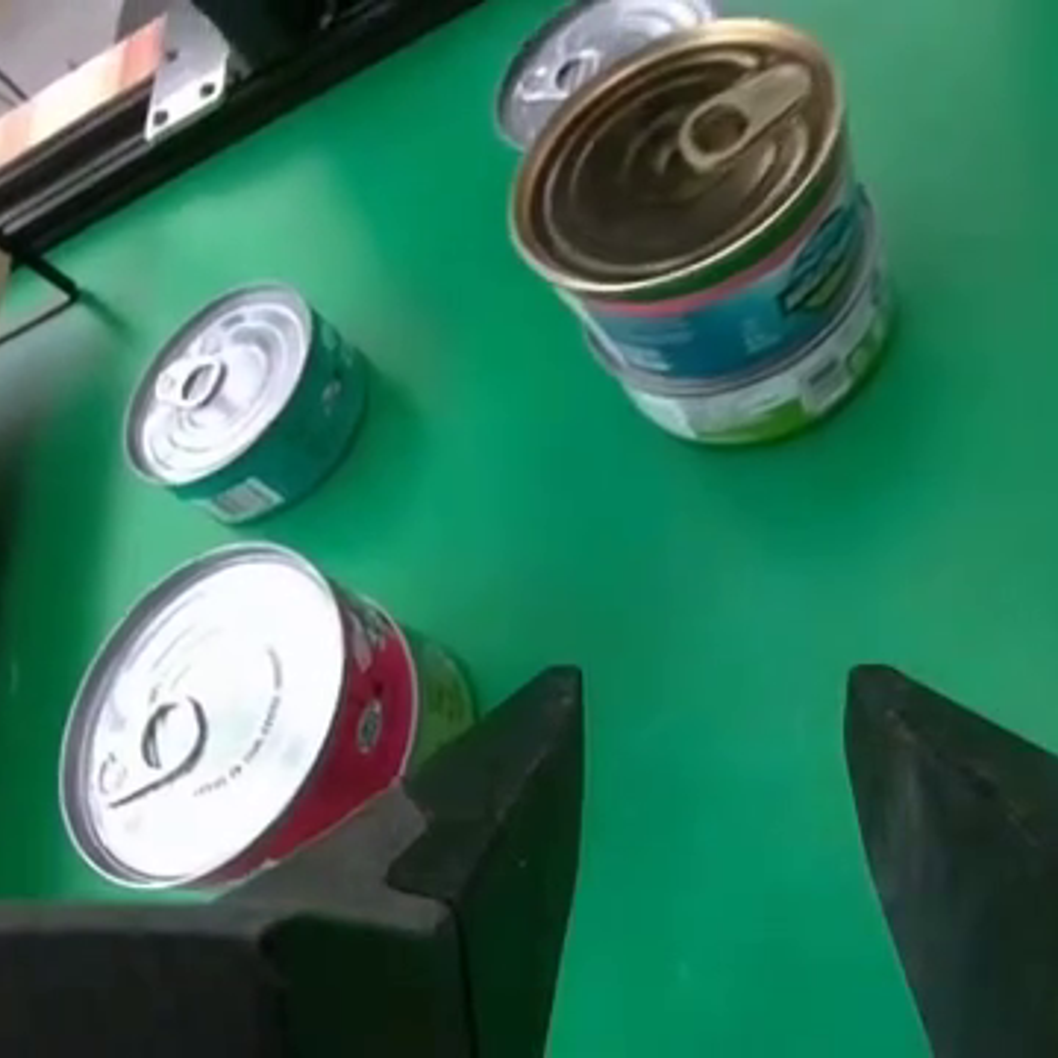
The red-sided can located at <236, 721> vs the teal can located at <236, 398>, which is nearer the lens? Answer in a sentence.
Out of the red-sided can located at <236, 721> and the teal can located at <236, 398>, closest to the camera is the red-sided can.
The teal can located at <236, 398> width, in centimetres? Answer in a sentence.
The real-world width of the teal can located at <236, 398> is close to 8.0 centimetres.
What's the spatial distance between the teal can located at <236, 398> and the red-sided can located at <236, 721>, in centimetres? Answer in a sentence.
The red-sided can located at <236, 721> lies at a distance from the teal can located at <236, 398> of about 14.7 centimetres.
